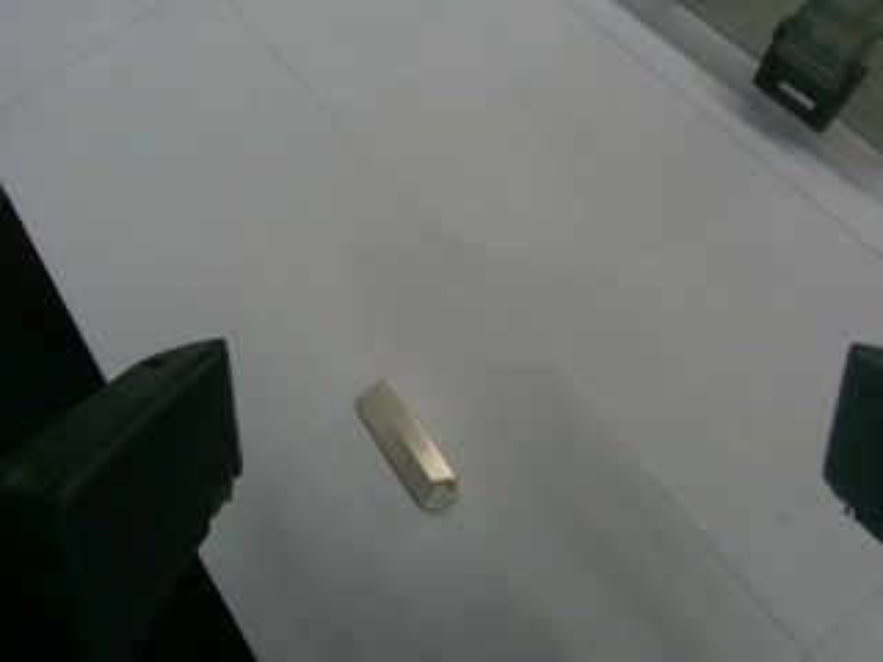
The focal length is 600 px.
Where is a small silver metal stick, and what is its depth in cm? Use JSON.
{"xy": [407, 445], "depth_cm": 16.5}
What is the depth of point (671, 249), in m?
0.179
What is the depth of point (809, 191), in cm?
18.0
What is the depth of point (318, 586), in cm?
15.8
